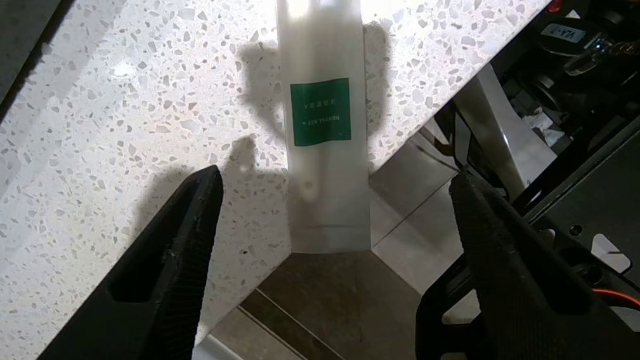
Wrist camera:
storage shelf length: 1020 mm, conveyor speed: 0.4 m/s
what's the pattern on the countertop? Grey speckles on white
how far between point <265, 209> and the point at <323, 115>
Answer in centimetres. Format: JSON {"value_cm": 5.8}
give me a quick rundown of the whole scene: A pale tube-like item with a green label sits at the corner of a light countertop, between two black gripper fingers. Tiled floor shows below the counter edge. Dark equipment with some cabling is on the right.
What is the depth value of point <281, 112> (centimetres)? Format: JSON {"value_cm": 19.9}
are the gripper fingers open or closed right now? They're open, with a wide gap between them.
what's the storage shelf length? The storage shelf is 1020 mm long.
